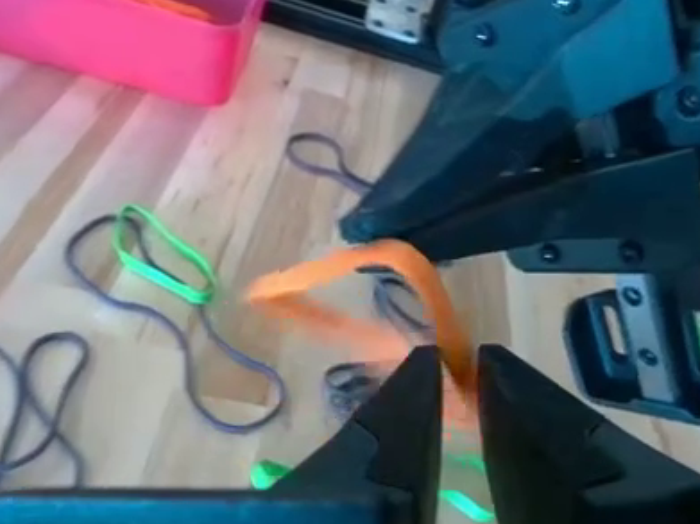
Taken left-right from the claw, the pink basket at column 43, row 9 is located 247 mm to the left.
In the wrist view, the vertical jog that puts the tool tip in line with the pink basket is 89 mm up.
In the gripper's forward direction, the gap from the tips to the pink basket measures 305 mm.
